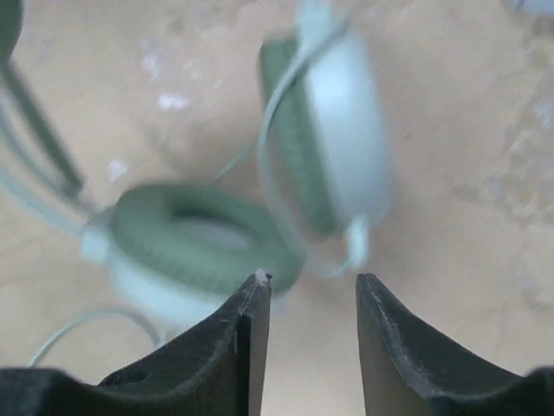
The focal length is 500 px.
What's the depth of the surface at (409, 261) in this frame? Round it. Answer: 0.37 m
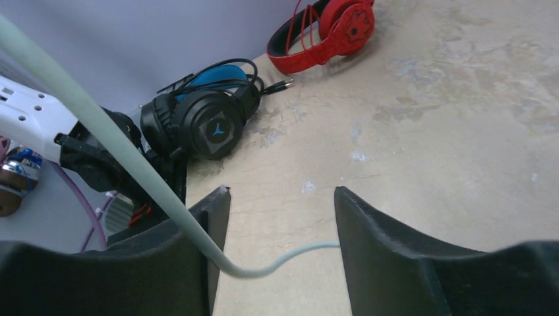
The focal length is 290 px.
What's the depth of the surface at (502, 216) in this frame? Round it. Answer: 0.24 m
